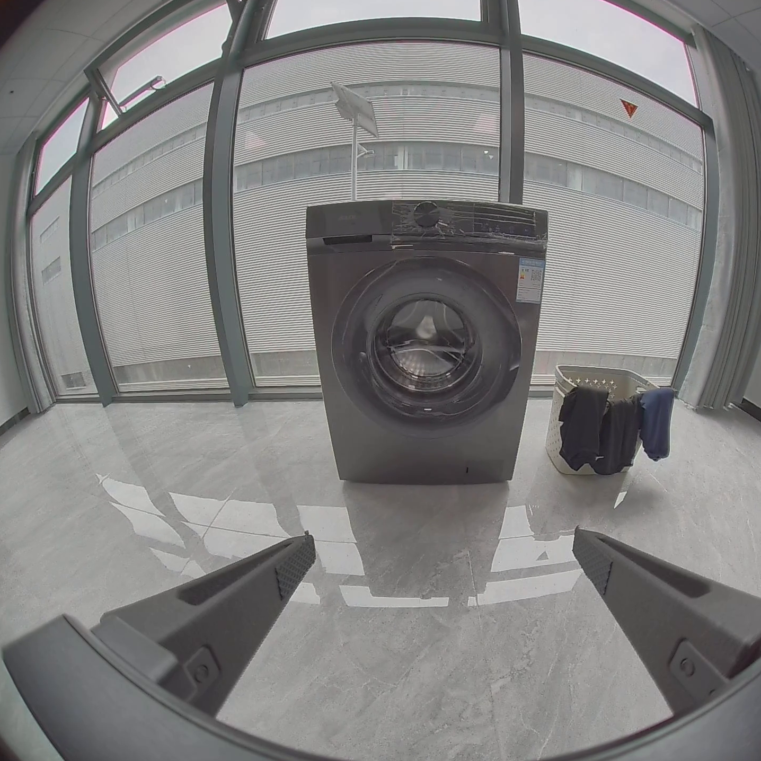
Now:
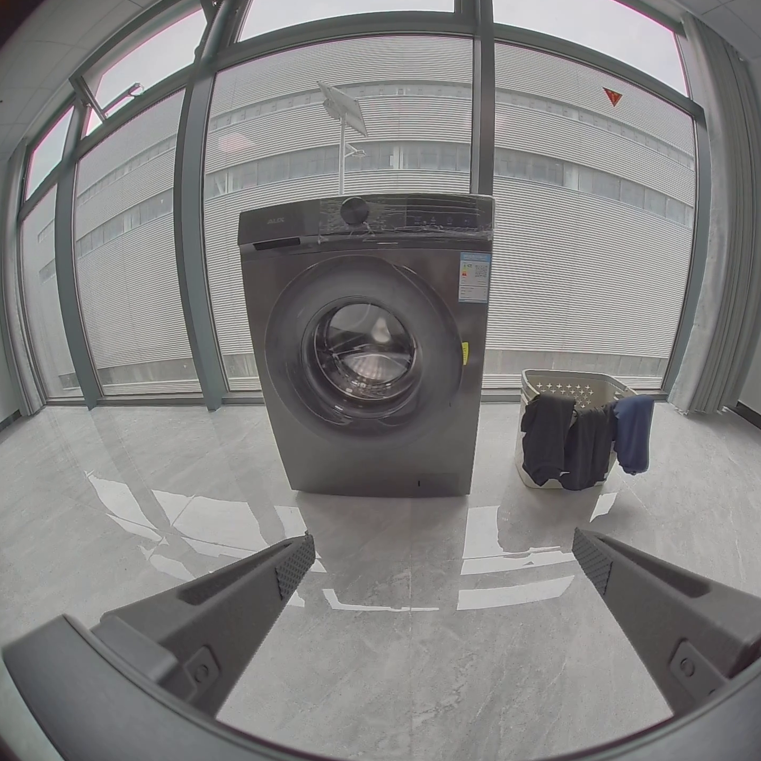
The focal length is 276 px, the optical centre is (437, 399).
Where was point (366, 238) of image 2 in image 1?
[437, 240]
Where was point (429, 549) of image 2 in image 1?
[482, 530]
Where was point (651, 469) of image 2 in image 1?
[670, 456]
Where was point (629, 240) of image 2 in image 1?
[643, 245]
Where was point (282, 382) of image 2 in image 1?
[346, 373]
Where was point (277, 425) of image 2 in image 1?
[333, 416]
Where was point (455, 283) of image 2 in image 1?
[514, 285]
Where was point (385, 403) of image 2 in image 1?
[439, 394]
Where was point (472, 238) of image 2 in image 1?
[531, 245]
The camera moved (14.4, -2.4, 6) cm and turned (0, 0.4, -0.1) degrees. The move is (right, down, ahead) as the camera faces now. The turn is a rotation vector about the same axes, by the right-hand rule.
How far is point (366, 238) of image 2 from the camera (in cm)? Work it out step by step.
Same point in image 1: (437, 240)
Lens distortion: too large to triangulate
Depth by eye ≈ 51.5 cm
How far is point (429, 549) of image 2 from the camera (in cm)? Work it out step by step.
Same point in image 1: (482, 530)
Lens distortion: too large to triangulate
Depth by eye ≈ 68.2 cm
